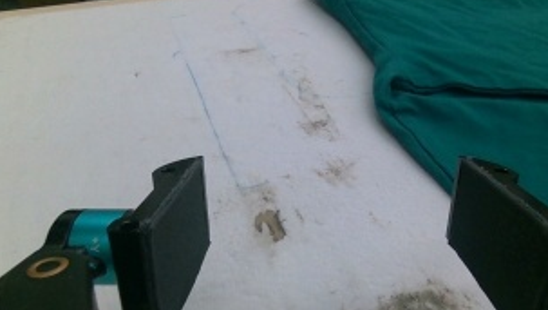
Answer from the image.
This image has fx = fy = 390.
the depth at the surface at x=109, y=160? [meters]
around 0.191 meters
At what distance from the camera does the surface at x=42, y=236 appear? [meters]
around 0.157 meters
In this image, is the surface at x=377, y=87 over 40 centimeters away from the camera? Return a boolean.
false
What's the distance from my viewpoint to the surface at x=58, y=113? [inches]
around 8.8 inches
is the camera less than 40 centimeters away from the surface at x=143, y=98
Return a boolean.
true
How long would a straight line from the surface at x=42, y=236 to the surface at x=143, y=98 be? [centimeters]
around 10.1 centimeters
